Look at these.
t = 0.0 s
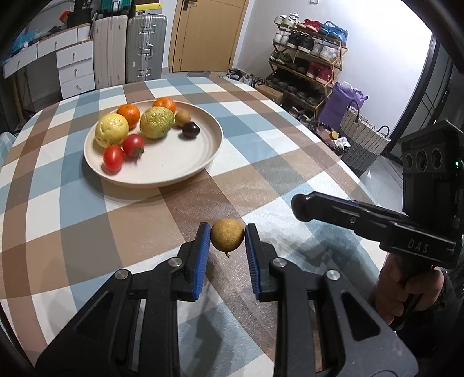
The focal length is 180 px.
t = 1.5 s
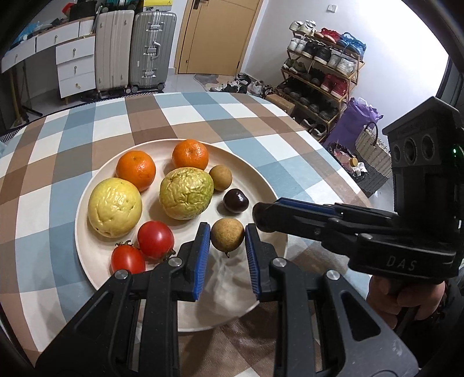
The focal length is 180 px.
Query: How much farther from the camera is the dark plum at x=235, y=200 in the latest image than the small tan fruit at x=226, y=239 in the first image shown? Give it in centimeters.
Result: 5.8 cm
